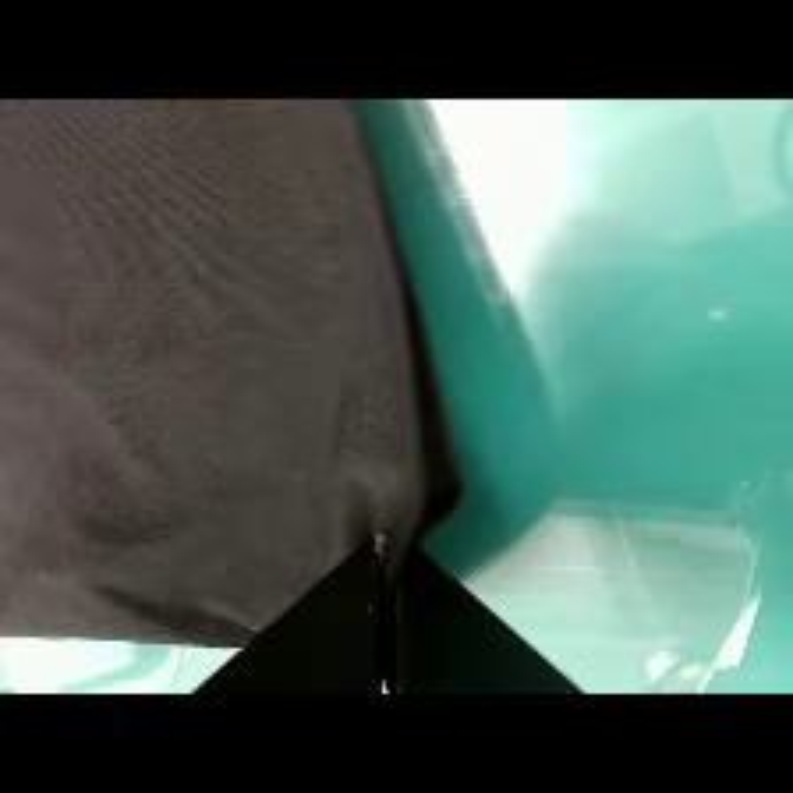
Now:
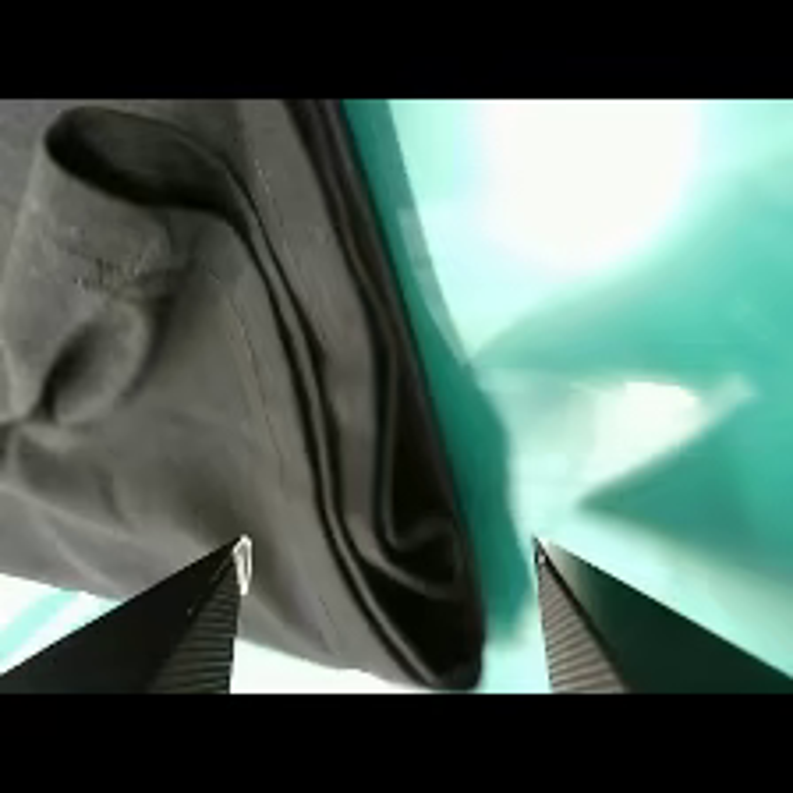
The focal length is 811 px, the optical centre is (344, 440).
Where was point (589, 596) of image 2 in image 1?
on the gripper
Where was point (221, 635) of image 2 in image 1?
on the gripper
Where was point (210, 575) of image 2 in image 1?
on the gripper
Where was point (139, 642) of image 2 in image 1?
on the gripper
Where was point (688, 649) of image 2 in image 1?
on the gripper
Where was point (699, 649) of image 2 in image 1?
on the gripper
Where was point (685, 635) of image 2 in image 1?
on the gripper
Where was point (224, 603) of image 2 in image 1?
on the gripper
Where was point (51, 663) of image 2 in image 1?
on the gripper
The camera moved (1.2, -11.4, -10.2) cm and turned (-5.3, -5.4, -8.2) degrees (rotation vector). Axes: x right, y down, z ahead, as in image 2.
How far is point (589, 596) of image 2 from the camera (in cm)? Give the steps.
Same point in image 1: it moves with the camera, so can't triangulate
Estimated depth ≈ 14.3 cm
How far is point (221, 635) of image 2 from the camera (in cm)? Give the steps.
Same point in image 1: it moves with the camera, so can't triangulate
Estimated depth ≈ 14.9 cm
